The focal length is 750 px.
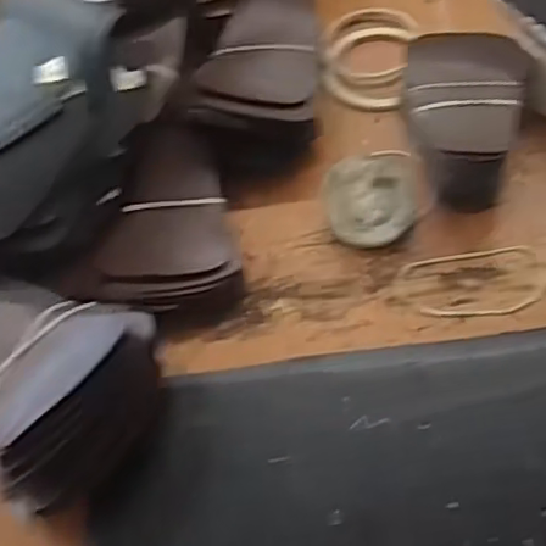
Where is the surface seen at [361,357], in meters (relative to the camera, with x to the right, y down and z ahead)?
(0.055, 0.052, 0.460)

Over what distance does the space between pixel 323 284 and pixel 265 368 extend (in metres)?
0.081

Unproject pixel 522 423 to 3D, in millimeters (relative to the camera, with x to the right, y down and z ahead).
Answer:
(141, 85, 413)

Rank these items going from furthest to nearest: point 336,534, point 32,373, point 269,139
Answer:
1. point 269,139
2. point 32,373
3. point 336,534

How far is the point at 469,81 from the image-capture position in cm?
51.9

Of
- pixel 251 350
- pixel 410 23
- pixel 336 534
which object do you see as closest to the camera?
pixel 336 534

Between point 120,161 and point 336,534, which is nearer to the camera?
point 336,534

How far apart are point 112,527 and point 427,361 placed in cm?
20.1

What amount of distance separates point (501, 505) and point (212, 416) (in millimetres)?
171

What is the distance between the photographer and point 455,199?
523 millimetres

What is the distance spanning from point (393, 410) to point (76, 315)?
0.641 feet

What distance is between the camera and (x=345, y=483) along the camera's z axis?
41.7cm

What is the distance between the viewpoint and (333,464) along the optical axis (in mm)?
423

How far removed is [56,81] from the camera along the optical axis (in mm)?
494

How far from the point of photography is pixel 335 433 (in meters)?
0.431

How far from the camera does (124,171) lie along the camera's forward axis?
0.546 metres

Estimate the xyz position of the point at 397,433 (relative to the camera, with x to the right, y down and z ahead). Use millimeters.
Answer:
(72, 91, 426)

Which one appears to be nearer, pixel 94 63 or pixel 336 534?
pixel 336 534

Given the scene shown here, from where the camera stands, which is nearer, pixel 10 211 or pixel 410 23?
pixel 10 211

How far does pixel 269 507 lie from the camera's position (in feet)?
1.375

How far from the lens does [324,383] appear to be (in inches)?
17.57

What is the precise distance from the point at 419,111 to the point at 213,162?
15.4cm

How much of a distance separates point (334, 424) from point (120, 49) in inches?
13.49
